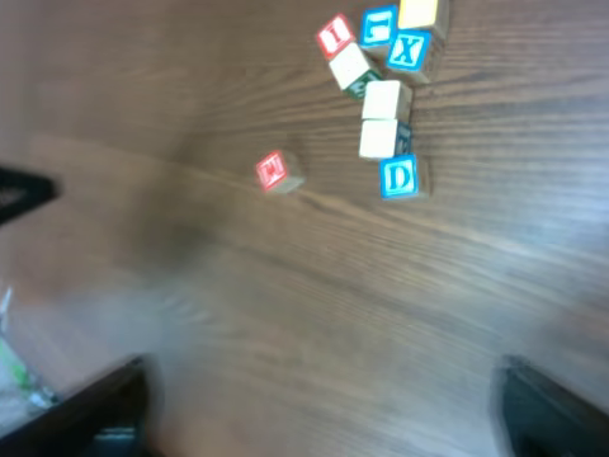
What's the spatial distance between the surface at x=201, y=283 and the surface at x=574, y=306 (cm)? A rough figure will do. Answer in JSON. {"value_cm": 38}
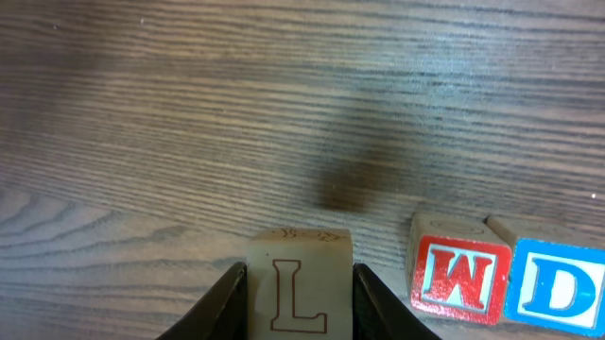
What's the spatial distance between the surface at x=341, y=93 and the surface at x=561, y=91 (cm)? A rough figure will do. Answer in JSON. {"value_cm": 9}
